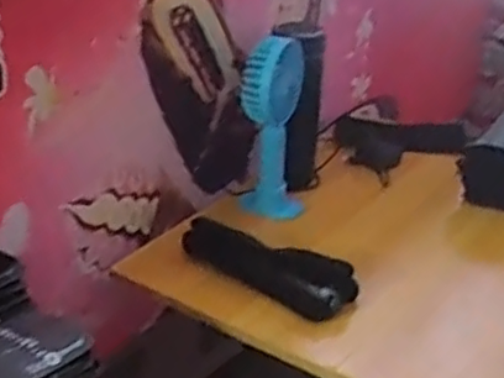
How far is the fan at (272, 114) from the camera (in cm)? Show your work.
Edges: (272, 34), (272, 219)
Real span ~ 22.5 cm
Span in pixels = 219 - 34 = 185 px
Focal length ~ 780 px
Distance = focal length * real span / span in pixels = 780 * 22.5 / 185 = 94.9 cm
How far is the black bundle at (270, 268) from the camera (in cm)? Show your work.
Edges: (181, 241), (356, 297)
Real span ~ 20.2 cm
Span in pixels = sqrt((356 - 181)**2 + (297 - 241)**2) = 184 px
Distance = focal length * real span / span in pixels = 780 * 20.2 / 184 = 85.6 cm
